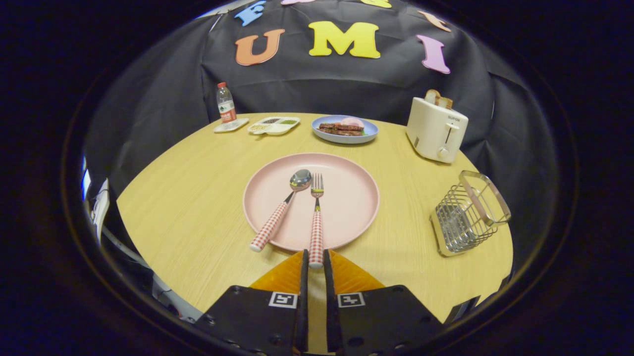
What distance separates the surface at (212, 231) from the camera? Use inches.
7.2 in
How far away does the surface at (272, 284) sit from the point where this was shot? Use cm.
7.8 cm
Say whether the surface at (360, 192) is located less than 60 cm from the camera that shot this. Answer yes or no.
Yes
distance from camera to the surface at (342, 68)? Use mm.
572 mm
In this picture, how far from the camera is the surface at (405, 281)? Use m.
0.133 m
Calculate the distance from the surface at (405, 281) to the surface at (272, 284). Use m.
0.156 m
